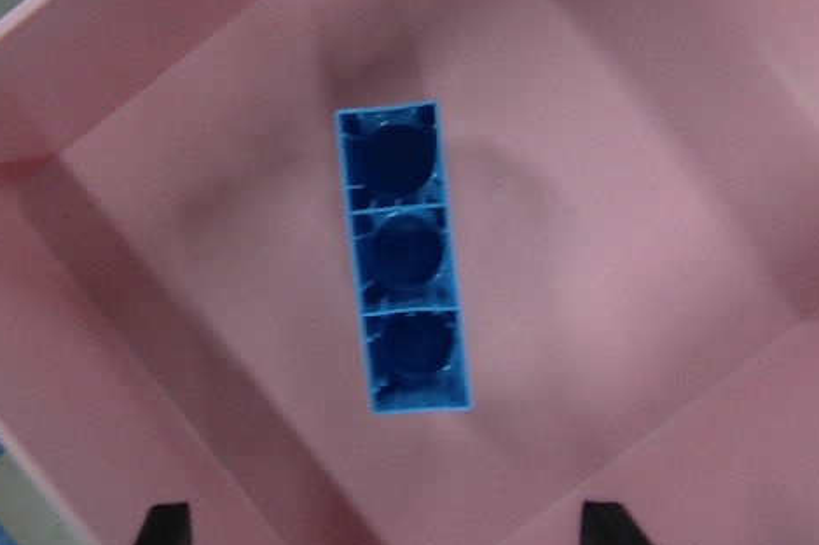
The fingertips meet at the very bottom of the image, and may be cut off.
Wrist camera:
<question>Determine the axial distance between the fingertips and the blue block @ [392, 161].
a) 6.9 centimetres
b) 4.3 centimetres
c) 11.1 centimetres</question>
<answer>c) 11.1 centimetres</answer>
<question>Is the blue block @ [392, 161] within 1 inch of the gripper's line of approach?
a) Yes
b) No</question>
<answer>b) No</answer>
